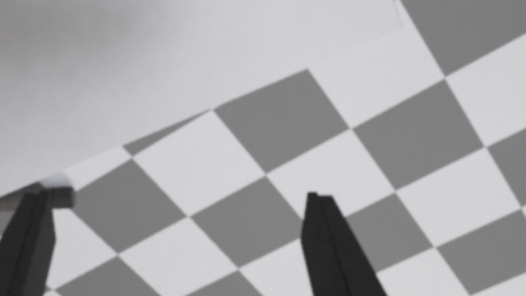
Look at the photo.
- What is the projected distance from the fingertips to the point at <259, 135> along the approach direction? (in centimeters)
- It's 13.0 cm.
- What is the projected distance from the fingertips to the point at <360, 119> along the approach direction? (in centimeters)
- It's 12.9 cm.
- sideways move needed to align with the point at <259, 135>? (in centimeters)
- 3.8 cm right to line up with the point at <259, 135>.
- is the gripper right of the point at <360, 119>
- No
